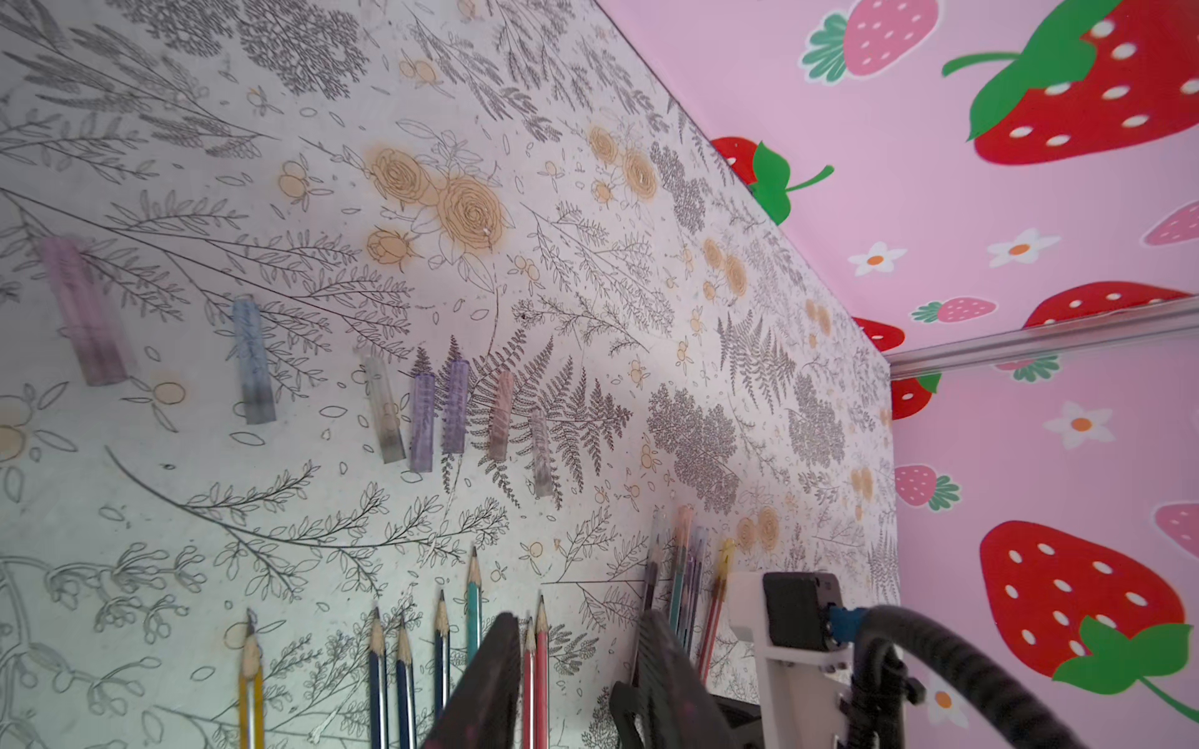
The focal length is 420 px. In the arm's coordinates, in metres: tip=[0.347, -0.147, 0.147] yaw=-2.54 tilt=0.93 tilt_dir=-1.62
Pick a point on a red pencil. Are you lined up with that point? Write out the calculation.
Red pencil: at (543, 625)
Where the gripper would land if it went straight down: (403, 557)
Gap right in the image ≈ 0.076 m
Gap up in the image ≈ -0.039 m
Image right, in the arm's axes = (cos(yaw), sin(yaw)) = (cos(-2.54), sin(-2.54)) = (-0.824, -0.566)
Image up, in the arm's axes = (-sin(yaw), cos(yaw)) = (0.566, -0.824)
Move = gap right · image right + gap up · image up = 0.076 · (-0.824, -0.566) + (-0.039) · (0.566, -0.824) = (-0.085, -0.011) m
New position = tip + move = (0.347, -0.147) + (-0.085, -0.011) = (0.262, -0.158) m
Distance to move = √((-0.085)² + (-0.011)²) = 0.086 m
Lined up (within 0.02 m)? 0.086 ≥ 0.02, so no
